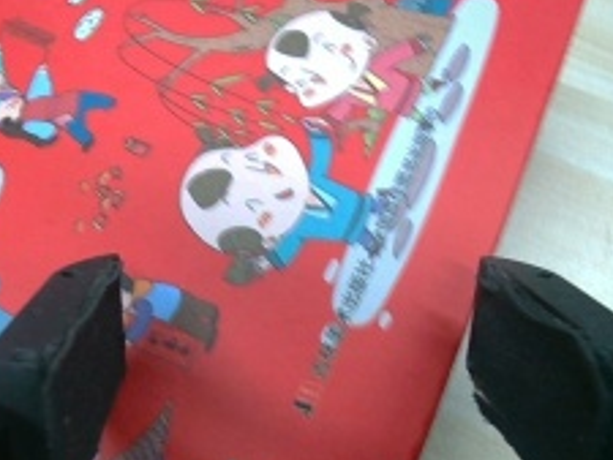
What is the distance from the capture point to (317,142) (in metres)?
0.125

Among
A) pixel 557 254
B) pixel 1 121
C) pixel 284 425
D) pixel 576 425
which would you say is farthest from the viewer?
pixel 557 254

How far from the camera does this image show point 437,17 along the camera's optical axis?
0.141m

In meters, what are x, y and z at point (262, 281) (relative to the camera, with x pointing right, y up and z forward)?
(-0.008, -0.010, 0.112)

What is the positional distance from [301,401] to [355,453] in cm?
1.2

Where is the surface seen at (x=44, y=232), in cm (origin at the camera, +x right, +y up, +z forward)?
(-5.2, -0.1, 11.3)

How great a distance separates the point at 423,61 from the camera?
0.445 ft

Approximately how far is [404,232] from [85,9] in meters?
0.091

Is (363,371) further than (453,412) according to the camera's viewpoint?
No

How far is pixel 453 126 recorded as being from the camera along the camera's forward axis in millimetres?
128

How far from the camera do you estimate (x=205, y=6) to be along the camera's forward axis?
0.140 meters

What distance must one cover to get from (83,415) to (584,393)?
0.058 meters

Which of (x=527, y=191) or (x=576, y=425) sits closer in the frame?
(x=576, y=425)

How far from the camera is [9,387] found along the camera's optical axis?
0.059 meters

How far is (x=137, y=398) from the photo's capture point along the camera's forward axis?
0.330ft

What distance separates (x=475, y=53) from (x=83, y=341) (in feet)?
0.352

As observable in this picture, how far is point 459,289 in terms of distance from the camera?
11.3cm
